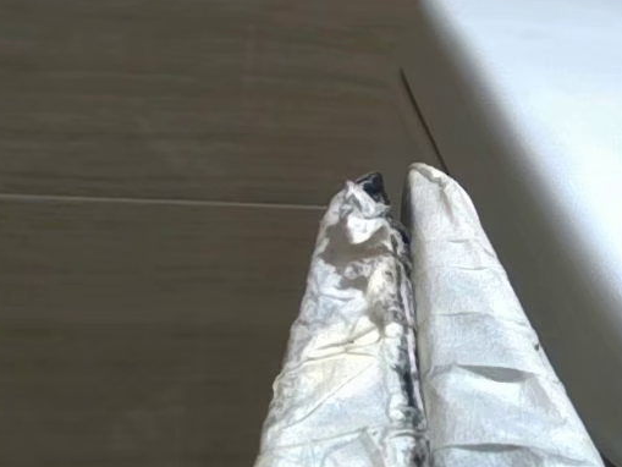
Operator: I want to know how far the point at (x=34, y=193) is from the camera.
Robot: 0.387 m
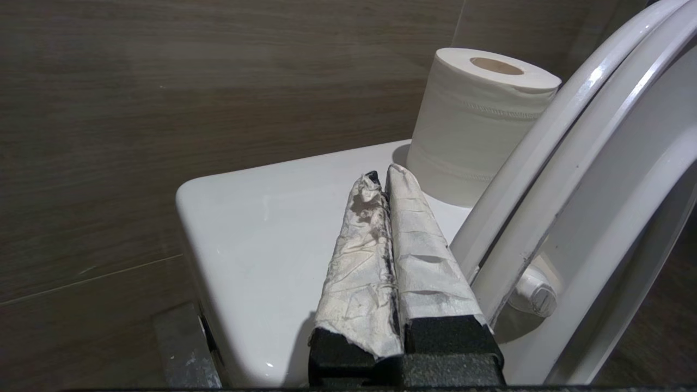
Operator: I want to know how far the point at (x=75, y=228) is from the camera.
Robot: 0.334 m
